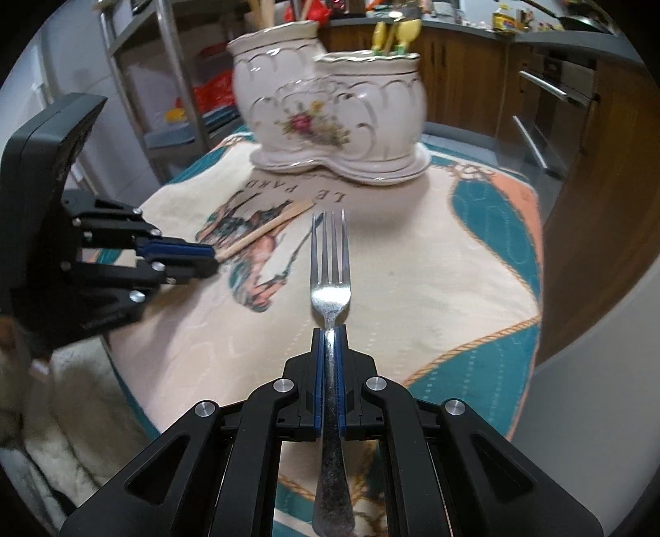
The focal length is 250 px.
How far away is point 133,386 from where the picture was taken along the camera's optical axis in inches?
4.83

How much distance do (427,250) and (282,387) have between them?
0.13 metres

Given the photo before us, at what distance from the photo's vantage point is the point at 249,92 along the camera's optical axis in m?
0.17

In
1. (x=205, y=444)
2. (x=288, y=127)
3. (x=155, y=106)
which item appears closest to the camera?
(x=205, y=444)

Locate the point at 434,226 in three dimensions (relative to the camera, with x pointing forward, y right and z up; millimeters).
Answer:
(181, 80, 36)

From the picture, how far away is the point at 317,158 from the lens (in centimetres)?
21.6

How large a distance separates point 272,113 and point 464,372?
0.23 metres

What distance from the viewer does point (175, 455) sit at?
47 millimetres

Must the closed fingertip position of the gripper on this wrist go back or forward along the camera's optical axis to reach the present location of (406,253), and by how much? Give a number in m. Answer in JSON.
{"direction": "forward", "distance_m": 0.039}

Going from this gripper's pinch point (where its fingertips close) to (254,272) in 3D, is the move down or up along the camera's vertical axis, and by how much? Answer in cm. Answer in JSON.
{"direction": "up", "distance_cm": 3.7}

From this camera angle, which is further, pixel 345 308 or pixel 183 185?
pixel 183 185

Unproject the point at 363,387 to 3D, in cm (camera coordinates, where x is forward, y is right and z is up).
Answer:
(7.7, 1.1, -3.7)

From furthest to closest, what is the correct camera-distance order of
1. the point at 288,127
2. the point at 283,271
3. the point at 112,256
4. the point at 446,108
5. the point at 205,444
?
the point at 446,108 > the point at 112,256 > the point at 288,127 > the point at 283,271 > the point at 205,444

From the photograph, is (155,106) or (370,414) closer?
(370,414)

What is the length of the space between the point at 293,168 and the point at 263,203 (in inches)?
1.74

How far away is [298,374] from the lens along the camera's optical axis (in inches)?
3.41

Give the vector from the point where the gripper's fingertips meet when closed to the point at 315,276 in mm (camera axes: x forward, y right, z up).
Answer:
(30, -10, 34)

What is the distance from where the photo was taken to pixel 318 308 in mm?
144

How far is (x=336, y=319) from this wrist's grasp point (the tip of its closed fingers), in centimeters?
1.9

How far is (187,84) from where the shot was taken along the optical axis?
384mm

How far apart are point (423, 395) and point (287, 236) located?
5.66 inches

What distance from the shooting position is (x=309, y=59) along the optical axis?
149 millimetres

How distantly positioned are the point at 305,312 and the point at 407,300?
2.39 inches

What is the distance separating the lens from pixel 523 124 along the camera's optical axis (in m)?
0.61

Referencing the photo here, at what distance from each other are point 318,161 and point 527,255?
0.642 feet

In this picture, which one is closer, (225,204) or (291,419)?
(291,419)

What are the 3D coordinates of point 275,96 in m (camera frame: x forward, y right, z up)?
(0.165, -0.044, 0.140)
